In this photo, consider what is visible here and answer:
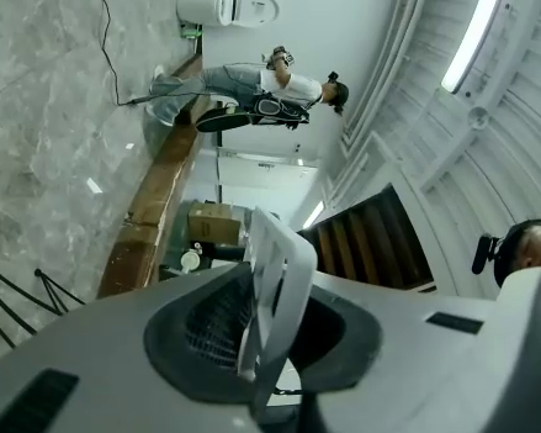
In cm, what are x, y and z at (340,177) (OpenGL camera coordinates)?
(134.1, 71.1, -339.7)

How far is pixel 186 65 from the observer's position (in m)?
1.451

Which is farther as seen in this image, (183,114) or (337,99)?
(183,114)

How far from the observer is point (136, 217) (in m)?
1.117

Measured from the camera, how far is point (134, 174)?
44.71 inches

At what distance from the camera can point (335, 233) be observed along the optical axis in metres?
2.807

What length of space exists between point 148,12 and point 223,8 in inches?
35.17

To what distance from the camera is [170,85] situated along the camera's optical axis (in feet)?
3.450

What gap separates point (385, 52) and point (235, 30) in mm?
2074

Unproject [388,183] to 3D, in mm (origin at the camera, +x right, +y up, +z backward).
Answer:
(1581, 383, -2270)

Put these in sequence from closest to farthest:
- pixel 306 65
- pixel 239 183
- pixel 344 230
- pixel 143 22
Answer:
pixel 143 22, pixel 306 65, pixel 344 230, pixel 239 183

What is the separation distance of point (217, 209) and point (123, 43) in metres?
1.591

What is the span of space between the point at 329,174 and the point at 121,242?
12.607 feet

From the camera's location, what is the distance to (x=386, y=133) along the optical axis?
8.111 ft

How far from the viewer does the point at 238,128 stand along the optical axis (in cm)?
289.6

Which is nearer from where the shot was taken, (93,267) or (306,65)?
(93,267)

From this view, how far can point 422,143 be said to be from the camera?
1897 mm

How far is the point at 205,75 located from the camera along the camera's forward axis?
1.018 m

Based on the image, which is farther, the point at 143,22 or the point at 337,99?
the point at 337,99

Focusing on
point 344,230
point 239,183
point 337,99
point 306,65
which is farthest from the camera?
point 239,183

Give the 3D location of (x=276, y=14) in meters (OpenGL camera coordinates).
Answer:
(0.134, 2.258, -1.355)

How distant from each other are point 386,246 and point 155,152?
2788 mm

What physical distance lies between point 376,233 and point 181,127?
107.33 inches
